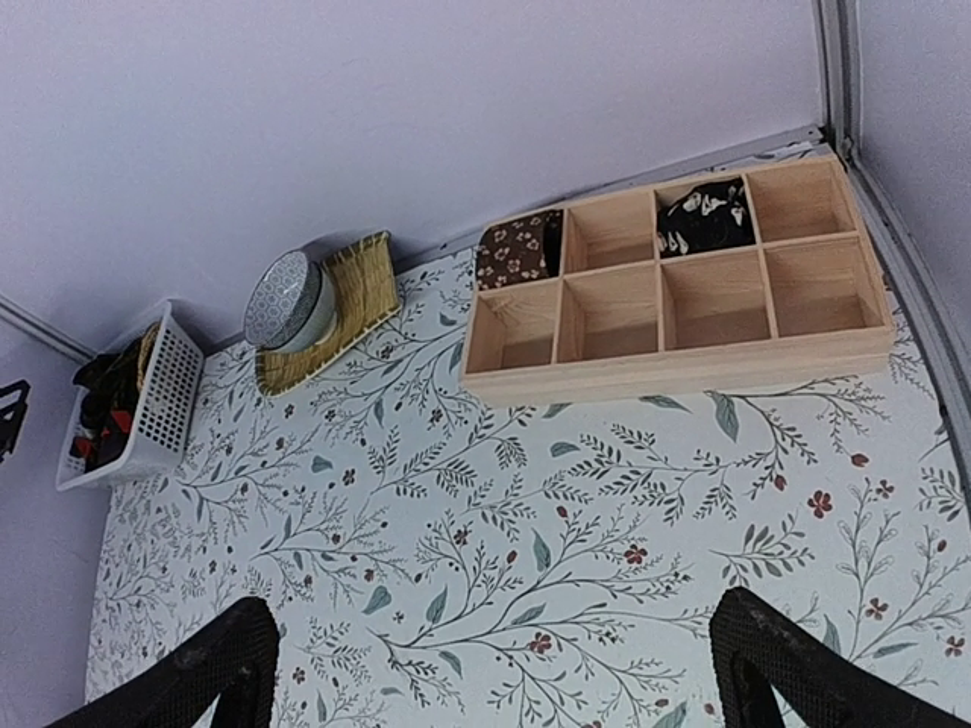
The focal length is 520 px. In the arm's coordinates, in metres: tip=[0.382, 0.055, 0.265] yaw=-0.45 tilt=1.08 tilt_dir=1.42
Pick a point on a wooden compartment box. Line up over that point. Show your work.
Wooden compartment box: at (631, 322)
Going straight down, the gripper lands at: (685, 627)
Error right in the picture ≈ -0.003 m
Error up in the picture ≈ 0.229 m
Picture right, in the arm's axes = (cos(yaw), sin(yaw)) = (cos(-0.45), sin(-0.45)) = (0.900, -0.435)
Picture up, in the arm's axes = (-sin(yaw), cos(yaw)) = (0.435, 0.900)
Move = error right * picture right + error up * picture up = -0.003 * (0.900, -0.435) + 0.229 * (0.435, 0.900) = (0.097, 0.207) m
New position = tip + move = (0.382, 0.055) + (0.097, 0.207) = (0.479, 0.262) m
Length of the move = sqrt(0.097^2 + 0.207^2) = 0.229 m
Lined up to begin with (within 0.02 m)? 0.229 >= 0.02, so no
